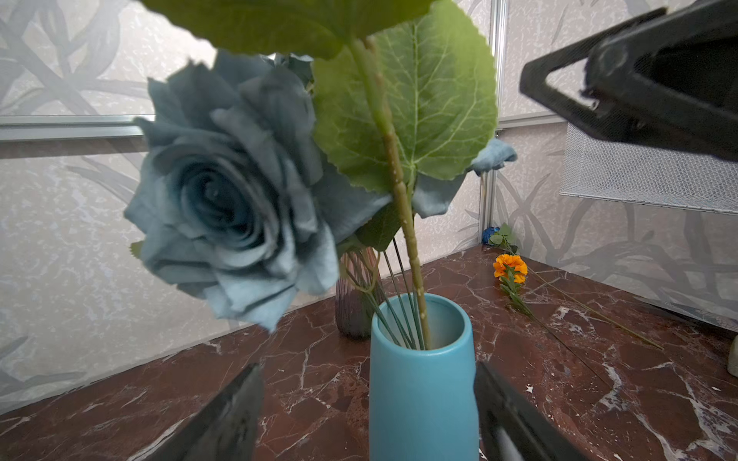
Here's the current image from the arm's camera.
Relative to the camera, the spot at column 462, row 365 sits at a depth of 6.4 in.
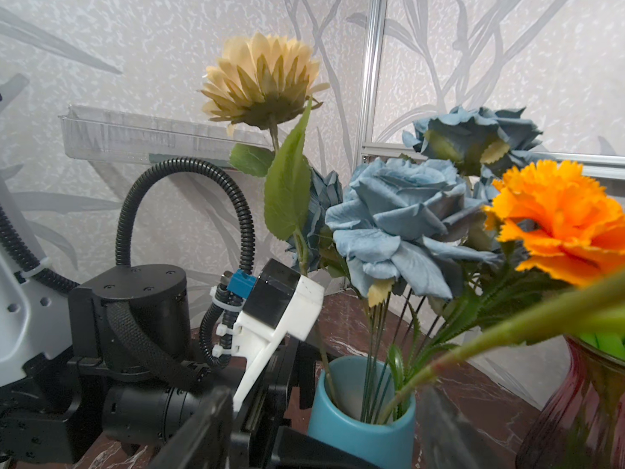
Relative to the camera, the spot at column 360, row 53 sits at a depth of 30.3 in.
